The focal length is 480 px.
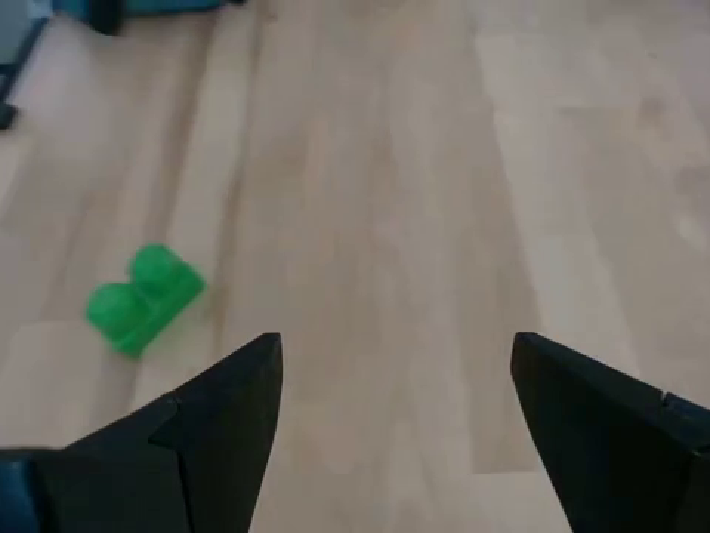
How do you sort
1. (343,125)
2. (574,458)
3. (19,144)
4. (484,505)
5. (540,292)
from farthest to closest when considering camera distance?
1. (19,144)
2. (343,125)
3. (540,292)
4. (484,505)
5. (574,458)

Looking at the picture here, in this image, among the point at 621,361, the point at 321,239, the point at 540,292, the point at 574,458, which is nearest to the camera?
the point at 574,458

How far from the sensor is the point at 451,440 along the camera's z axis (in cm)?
23.6

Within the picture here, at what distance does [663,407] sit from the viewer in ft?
0.23

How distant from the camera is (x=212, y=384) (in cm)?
7.7

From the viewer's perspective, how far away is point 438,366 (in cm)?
25.6

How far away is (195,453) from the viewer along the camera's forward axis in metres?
0.06

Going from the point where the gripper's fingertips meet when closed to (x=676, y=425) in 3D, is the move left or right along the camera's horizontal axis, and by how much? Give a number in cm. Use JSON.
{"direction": "right", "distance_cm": 3.3}

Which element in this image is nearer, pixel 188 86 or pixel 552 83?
pixel 552 83

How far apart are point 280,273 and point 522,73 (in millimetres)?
244

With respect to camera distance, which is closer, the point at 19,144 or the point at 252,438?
the point at 252,438

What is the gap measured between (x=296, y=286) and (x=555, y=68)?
10.33 inches

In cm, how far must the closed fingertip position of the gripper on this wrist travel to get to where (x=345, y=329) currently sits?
16.5

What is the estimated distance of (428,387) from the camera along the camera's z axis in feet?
0.82

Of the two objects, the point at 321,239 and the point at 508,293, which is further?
the point at 321,239

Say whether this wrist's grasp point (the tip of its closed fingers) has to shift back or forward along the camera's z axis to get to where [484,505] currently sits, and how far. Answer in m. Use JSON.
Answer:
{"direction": "forward", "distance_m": 0.110}

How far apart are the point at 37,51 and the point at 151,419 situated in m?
0.52

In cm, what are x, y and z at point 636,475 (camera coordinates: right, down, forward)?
(3.9, 2.9, 6.6)

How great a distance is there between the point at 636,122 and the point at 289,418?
0.30 m

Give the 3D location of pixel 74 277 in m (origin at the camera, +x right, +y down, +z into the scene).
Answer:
(-0.182, 0.007, 0.308)

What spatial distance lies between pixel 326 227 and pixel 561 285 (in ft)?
0.48

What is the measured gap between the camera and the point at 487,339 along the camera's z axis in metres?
0.26

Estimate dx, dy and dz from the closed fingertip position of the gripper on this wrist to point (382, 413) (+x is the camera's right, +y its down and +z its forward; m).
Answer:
(0.004, 0.056, 0.137)

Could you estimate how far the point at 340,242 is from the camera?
30.3 centimetres

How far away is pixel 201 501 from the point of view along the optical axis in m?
0.06

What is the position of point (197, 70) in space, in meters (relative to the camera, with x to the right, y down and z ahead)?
(-0.135, -0.168, 0.409)

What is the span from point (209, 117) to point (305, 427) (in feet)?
0.83
